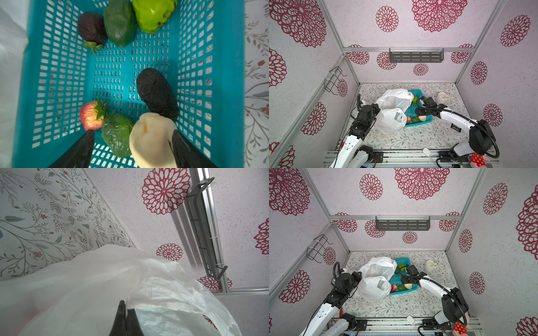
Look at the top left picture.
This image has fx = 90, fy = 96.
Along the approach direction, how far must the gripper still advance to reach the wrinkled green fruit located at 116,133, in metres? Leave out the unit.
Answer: 0.034
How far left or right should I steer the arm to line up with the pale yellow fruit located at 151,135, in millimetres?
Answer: 21 right
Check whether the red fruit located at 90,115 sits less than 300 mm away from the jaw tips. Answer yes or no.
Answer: Yes.
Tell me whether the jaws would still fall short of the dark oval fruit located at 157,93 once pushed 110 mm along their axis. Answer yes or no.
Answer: No.
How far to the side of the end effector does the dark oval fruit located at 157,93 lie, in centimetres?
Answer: 3.5 right
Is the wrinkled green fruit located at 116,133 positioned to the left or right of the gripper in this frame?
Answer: left
